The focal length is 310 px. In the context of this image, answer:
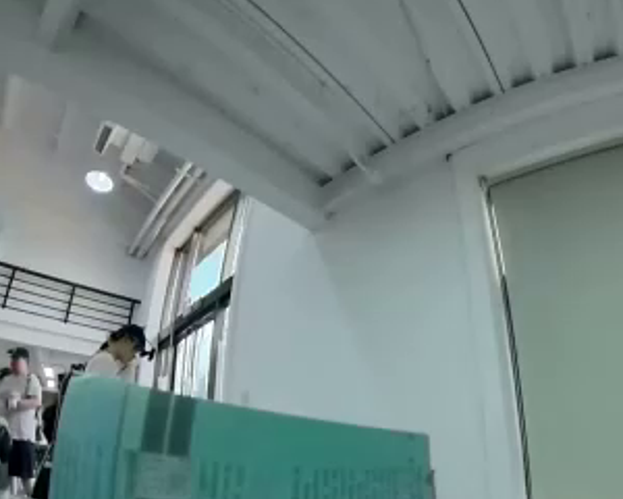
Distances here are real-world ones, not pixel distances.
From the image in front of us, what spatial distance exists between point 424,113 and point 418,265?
973 millimetres

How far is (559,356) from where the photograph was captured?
1.024 meters

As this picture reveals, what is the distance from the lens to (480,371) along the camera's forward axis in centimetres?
109.7

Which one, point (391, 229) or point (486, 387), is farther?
point (391, 229)

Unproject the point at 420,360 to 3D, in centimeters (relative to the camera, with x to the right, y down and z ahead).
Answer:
(50.5, 51.9, 137.2)

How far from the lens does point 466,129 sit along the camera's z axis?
67.50 inches

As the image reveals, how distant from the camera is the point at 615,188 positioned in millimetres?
1153

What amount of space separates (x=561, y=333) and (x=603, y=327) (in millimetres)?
196

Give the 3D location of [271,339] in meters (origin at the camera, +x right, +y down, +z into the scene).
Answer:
(-0.333, 0.672, 2.447)

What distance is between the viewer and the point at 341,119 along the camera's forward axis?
2.069 m

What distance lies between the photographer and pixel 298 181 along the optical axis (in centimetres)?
238.5

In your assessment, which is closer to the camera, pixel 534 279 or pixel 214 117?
pixel 534 279

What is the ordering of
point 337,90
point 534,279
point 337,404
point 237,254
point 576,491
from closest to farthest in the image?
1. point 576,491
2. point 534,279
3. point 337,404
4. point 337,90
5. point 237,254

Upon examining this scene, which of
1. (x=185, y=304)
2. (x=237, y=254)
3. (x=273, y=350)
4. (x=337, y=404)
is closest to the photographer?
(x=337, y=404)

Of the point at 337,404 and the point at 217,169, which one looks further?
the point at 217,169

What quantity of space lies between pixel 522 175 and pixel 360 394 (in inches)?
62.21

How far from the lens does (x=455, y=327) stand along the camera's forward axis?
1.310 metres

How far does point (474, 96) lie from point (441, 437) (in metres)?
1.916

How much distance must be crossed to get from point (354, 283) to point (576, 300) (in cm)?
128.1

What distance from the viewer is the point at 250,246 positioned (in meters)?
3.409

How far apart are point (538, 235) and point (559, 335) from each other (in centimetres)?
55.9

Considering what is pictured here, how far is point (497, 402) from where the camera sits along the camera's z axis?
0.977 m

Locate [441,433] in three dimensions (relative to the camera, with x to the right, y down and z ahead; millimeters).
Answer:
(531, 789, 1114)
